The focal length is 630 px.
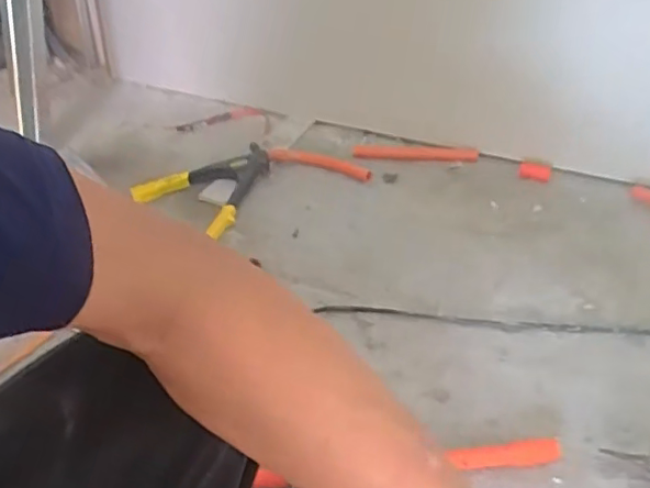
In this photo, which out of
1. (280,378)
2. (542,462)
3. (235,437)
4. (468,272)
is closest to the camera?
(280,378)

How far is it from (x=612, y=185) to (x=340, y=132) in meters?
0.564

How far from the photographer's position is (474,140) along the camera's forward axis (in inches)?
52.81

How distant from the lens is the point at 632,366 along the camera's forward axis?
0.788m

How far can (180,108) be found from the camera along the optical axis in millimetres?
1578

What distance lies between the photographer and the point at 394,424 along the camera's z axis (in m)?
0.283

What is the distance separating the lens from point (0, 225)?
0.740 feet

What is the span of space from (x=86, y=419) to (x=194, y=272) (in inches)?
4.39

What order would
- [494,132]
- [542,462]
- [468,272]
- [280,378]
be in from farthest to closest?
[494,132]
[468,272]
[542,462]
[280,378]

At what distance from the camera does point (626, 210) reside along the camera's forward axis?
1.020 m

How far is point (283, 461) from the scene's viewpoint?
29.5 cm

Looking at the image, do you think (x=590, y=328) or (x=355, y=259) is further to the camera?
(x=355, y=259)

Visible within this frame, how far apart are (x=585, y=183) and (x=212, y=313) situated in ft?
3.238

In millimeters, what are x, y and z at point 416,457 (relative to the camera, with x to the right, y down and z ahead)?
(41, 95, 281)

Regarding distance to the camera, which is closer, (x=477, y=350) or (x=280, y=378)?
(x=280, y=378)

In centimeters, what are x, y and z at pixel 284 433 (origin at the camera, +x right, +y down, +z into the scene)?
(-1.8, 8.6, 28.5)

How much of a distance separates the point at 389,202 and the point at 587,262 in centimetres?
35.1

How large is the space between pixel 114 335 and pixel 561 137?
1.041 metres

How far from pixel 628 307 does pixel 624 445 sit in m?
0.225

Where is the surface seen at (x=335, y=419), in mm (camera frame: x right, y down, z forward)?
(4, 77, 279)

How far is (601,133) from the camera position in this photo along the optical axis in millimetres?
1103

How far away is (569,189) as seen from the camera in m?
1.094
